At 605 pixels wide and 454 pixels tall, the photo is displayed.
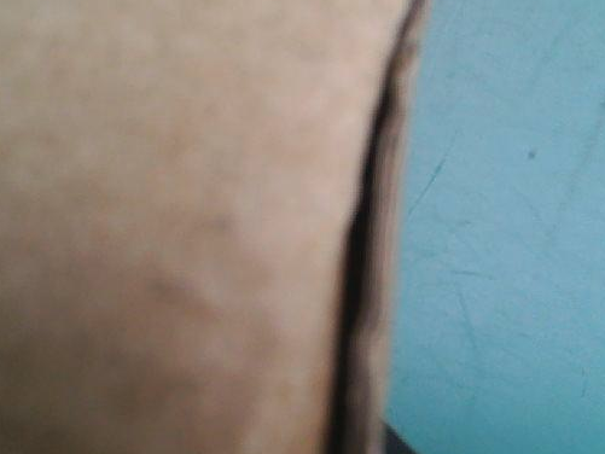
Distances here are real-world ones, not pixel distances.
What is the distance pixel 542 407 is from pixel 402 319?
7.0cm

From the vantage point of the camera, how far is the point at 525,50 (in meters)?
0.238

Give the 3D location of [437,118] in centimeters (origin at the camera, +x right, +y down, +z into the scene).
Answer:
(5.4, -4.3, 23.9)

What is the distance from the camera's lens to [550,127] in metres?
0.242

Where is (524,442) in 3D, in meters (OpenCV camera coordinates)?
(0.093, 0.091, 0.258)

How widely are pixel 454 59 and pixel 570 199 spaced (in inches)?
2.88

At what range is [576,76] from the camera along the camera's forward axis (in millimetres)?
240

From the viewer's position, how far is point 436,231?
0.803 feet

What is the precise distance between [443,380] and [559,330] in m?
0.052

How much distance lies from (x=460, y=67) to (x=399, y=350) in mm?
117

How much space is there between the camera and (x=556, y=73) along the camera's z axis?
23.9cm

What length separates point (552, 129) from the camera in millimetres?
242

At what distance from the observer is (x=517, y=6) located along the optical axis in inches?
9.28

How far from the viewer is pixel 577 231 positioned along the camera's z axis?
0.811 ft

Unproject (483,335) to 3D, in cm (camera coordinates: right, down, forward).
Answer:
(7.5, 4.5, 25.1)

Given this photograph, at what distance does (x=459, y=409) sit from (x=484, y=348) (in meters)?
0.028

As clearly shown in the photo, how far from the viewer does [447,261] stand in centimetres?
24.6

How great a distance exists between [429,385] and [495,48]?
5.46 inches
